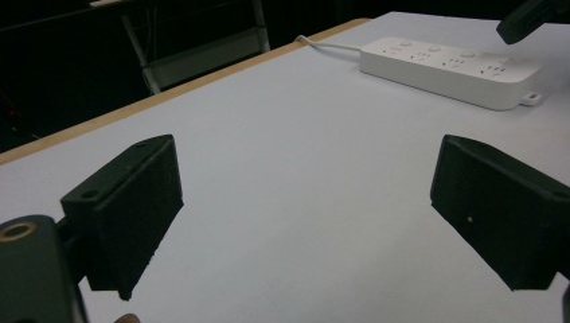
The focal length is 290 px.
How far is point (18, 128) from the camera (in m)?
1.55
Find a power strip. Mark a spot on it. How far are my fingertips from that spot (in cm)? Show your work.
Where the fingertips would meet: pixel (311, 166), depth ≈ 11.2 cm
Power strip: pixel (485, 78), depth ≈ 29.3 cm
Ahead = object depth − fingertip depth = 29.3 − 11.2 = 18.1 cm
Right of the fingertips ≈ 19.3 cm
Down from the fingertips ≈ -8.6 cm
Distance = √(ahead² + right² + down²) = √(18.1² + 19.3² + (-8.6)²) = 27.8 cm
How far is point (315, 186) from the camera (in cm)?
25.2
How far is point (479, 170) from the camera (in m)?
0.08
